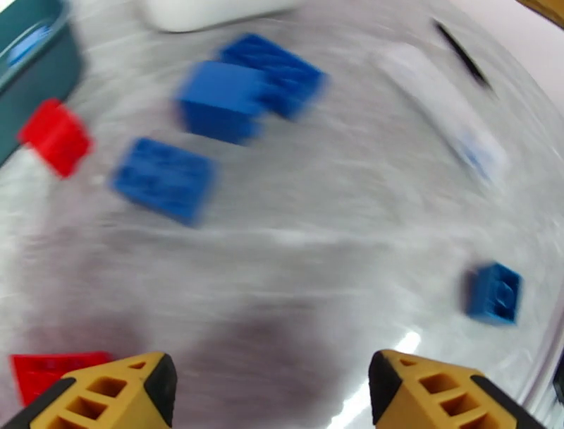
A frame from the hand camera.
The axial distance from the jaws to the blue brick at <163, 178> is 71 millimeters.
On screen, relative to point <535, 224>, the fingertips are lower.
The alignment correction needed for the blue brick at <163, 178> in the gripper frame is 55 millimeters to the left and 41 millimeters up.
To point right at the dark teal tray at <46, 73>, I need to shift 152 millimeters to the left and 111 millimeters up.
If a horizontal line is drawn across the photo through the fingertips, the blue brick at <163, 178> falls above it.
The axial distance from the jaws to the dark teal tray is 101 millimeters.
